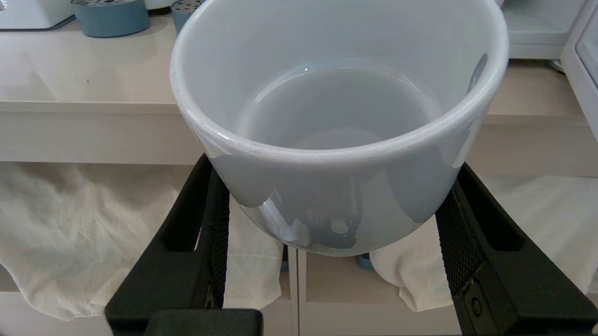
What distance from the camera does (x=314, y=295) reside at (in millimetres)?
731

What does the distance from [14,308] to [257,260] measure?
608mm

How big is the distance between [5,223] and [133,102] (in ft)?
1.938

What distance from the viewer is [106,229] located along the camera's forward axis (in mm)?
714

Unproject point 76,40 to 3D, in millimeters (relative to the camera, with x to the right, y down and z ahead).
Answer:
(-379, -218, 567)

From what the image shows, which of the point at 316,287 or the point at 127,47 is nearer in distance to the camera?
the point at 127,47

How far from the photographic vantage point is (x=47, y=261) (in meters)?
0.749

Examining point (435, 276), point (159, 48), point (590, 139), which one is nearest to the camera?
point (590, 139)

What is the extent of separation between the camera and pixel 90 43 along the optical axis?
1.830 ft

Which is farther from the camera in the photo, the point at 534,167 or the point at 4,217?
the point at 4,217

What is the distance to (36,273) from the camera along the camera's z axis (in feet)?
2.432

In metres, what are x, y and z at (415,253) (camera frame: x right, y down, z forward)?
(0.249, 0.181, 0.701)

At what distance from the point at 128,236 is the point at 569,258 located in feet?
3.078

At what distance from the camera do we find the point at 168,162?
0.466m

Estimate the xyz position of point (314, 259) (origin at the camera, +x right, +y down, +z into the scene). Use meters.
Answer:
(0.037, 0.220, 0.796)

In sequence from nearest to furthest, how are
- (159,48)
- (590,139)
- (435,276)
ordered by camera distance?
(590,139) → (159,48) → (435,276)

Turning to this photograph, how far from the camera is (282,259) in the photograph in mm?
729

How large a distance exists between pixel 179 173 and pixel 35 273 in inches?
15.94

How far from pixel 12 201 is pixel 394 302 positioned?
865mm

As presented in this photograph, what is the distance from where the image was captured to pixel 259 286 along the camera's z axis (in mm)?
717

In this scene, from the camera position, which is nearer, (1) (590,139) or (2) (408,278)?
(1) (590,139)

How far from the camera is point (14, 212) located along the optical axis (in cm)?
73.0

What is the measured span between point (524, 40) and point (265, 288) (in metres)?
0.639
